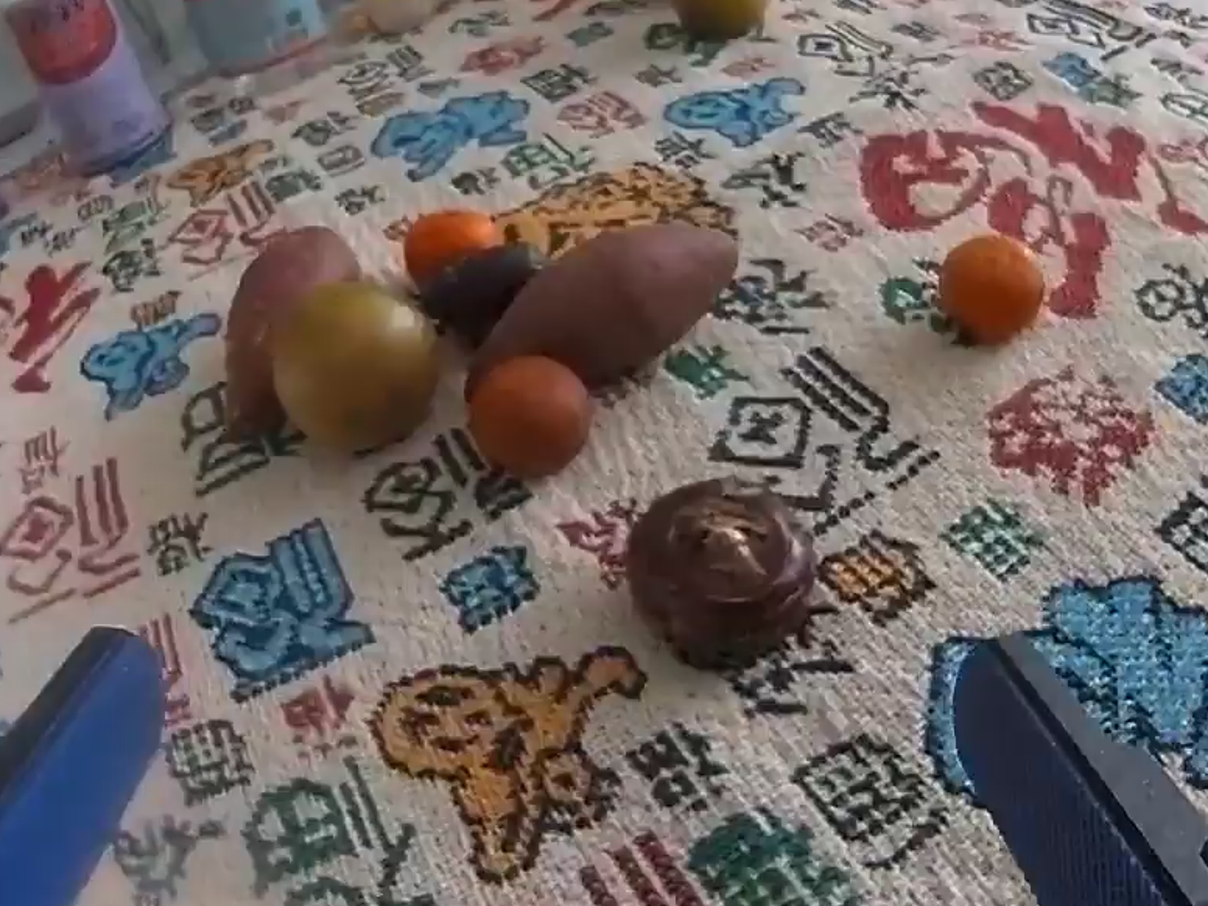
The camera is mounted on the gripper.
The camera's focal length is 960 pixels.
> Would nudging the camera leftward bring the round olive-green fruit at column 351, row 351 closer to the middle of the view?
yes
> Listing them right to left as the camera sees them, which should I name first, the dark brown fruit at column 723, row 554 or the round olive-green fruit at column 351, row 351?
the dark brown fruit
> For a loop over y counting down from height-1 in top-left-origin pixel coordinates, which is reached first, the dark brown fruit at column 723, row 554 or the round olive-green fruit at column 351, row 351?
the dark brown fruit
